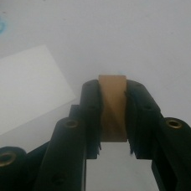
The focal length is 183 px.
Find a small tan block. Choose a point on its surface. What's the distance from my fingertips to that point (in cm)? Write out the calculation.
Where the fingertips would meet: at (111, 100), depth: about 11.2 cm
Small tan block: at (112, 110), depth: about 9.8 cm
Ahead = object depth - fingertip depth = 9.8 - 11.2 = -1.4 cm
Right of the fingertips: about 0.0 cm
Down from the fingertips: about 0.4 cm
Total distance = sqrt(ahead^2 + right^2 + down^2) = sqrt((-1.4)^2 + 0.0^2 + 0.4^2) = 1.5 cm
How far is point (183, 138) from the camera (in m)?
0.063
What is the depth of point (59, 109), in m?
0.220
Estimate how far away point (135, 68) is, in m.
0.260
